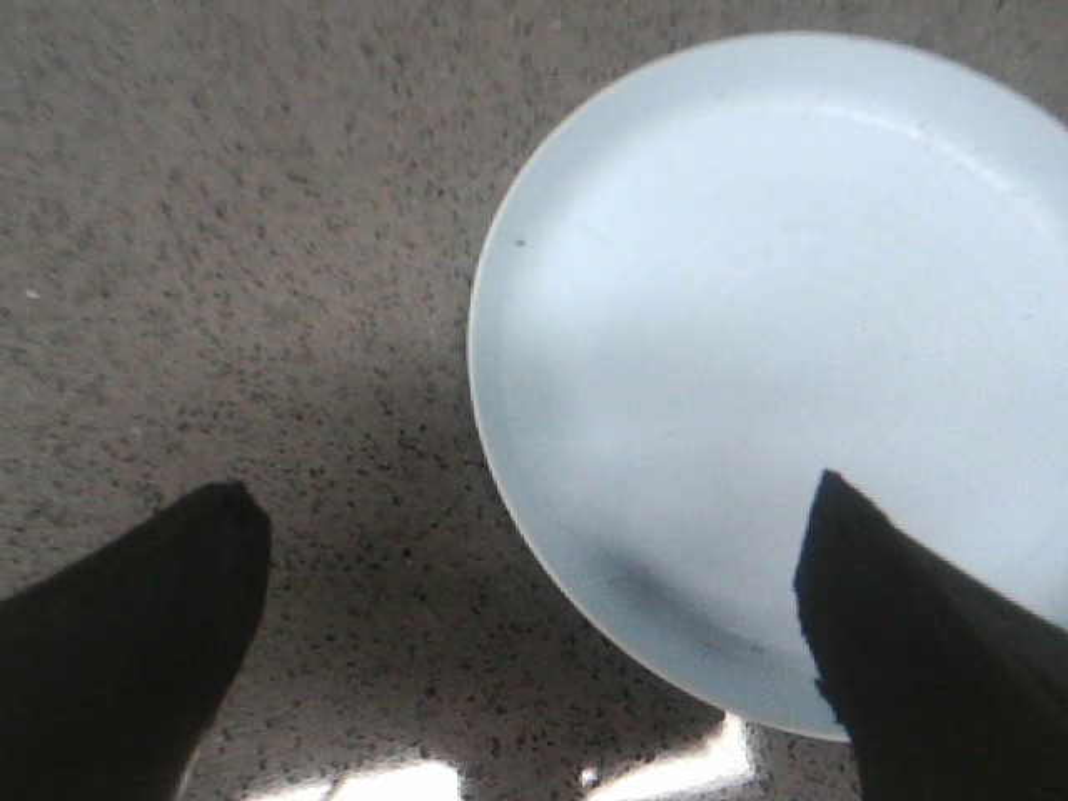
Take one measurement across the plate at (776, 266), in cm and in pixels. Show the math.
Actual size ≈ 18.0 cm
Edge pixels: (768, 35), (768, 723)
Size in pixels = 723 - 35 = 688 px
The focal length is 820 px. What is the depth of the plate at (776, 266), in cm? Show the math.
Distance from the camera = focal length · actual size / size in pixels = 820 · 18.0 / 688 = 21.5 cm
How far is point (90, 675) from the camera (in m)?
0.071
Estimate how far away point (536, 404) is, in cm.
21.5
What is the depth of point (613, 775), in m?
0.192
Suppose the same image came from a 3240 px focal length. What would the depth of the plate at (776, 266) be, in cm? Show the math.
Distance from the camera = focal length · actual size / size in pixels = 3240 · 18.0 / 688 = 84.8 cm
